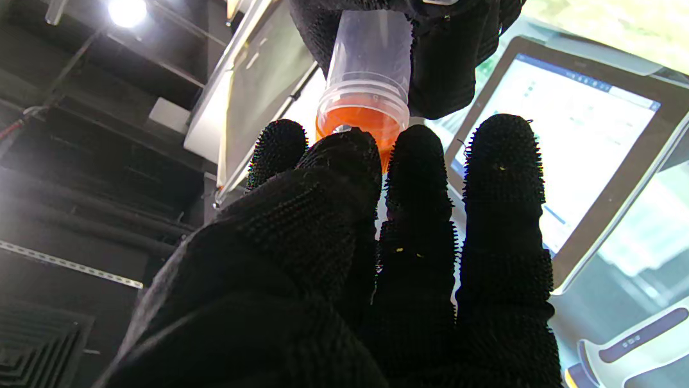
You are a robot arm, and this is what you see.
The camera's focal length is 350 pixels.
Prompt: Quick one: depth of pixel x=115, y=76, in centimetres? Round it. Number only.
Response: 398

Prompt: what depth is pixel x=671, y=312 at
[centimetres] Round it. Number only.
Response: 50

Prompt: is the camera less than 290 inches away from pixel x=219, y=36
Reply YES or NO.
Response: YES

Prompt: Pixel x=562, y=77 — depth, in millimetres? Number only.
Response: 749

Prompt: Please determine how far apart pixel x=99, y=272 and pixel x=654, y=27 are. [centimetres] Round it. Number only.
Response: 274

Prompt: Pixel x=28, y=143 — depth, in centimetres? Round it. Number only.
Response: 271

